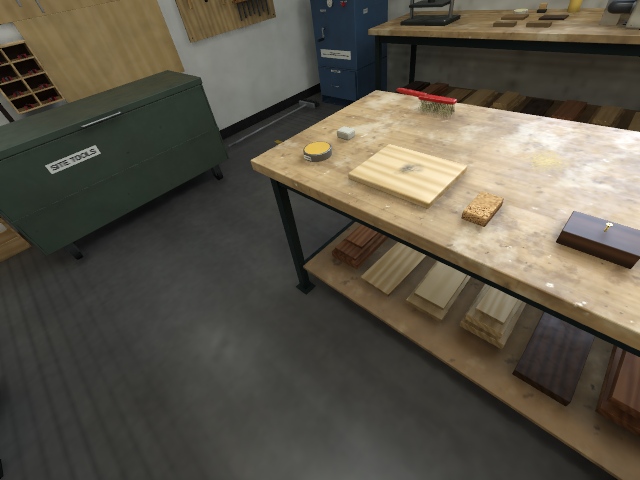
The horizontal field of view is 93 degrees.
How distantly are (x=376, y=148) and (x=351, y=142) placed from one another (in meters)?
0.117

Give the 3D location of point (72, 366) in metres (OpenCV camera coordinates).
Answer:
(-1.311, 0.670, 1.625)

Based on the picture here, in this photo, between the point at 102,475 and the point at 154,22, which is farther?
the point at 154,22

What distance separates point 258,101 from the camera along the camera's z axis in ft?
11.882

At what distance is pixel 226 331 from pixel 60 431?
0.813 meters

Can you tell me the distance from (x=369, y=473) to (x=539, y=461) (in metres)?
0.606

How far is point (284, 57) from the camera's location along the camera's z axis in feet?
11.910

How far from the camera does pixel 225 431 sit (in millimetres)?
1300

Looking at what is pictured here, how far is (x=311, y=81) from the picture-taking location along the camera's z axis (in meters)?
4.062

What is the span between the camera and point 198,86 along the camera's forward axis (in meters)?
2.314

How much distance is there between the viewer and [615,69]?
95.07 inches

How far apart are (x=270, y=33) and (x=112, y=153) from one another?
2297 mm

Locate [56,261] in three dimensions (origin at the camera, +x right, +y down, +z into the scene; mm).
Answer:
(-1966, 160, 2288)

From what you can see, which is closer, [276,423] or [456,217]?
[456,217]

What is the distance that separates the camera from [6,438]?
1399 millimetres

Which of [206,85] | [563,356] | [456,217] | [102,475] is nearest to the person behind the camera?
[456,217]

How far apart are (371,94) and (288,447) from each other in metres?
1.675

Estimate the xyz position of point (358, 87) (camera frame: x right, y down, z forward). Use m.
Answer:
(0.432, -1.711, 3.441)

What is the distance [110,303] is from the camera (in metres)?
1.913

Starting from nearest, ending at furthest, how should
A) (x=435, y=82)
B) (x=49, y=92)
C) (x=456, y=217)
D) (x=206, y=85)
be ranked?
1. (x=456, y=217)
2. (x=49, y=92)
3. (x=206, y=85)
4. (x=435, y=82)

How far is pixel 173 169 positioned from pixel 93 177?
534mm

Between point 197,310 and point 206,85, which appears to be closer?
point 197,310

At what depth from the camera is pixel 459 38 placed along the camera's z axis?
7.747 feet
